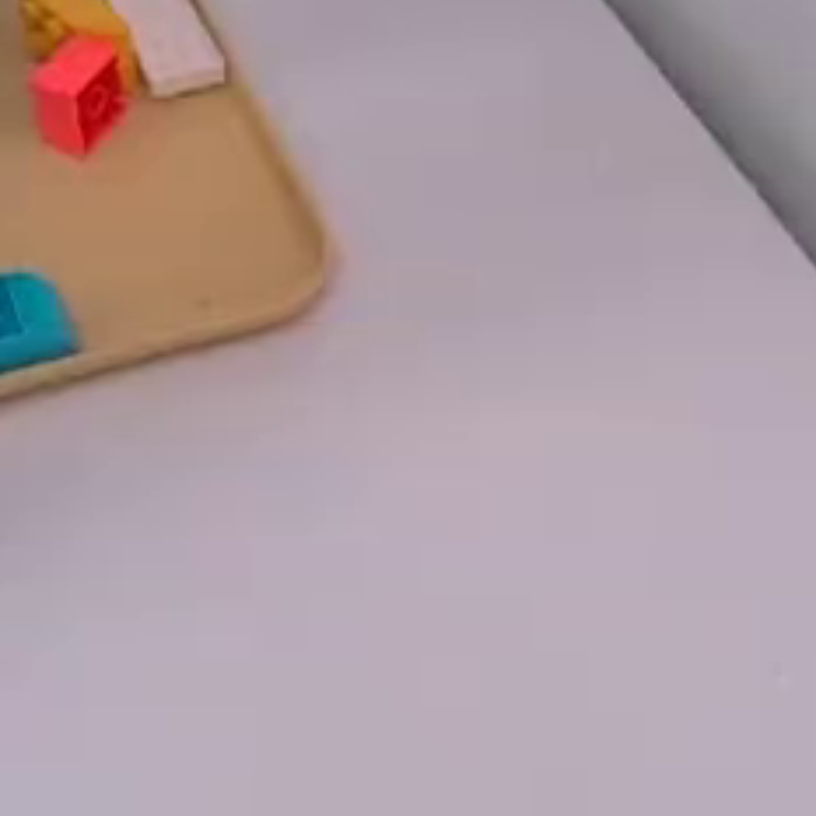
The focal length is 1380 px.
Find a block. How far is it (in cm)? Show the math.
Pixel: (75, 85)
Endpoints: (68, 44), (89, 150)
Size in the image = √((89 - 68)² + (150 - 44)²) = 108 px
True size ≈ 4.1 cm
Distance = focal length · true size / size in the image = 1380 · 4.1 / 108 = 52.4 cm
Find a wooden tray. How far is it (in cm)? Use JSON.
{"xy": [183, 239], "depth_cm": 51.7}
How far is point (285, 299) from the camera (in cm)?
49.6
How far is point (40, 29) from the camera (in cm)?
55.5
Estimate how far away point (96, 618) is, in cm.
42.4
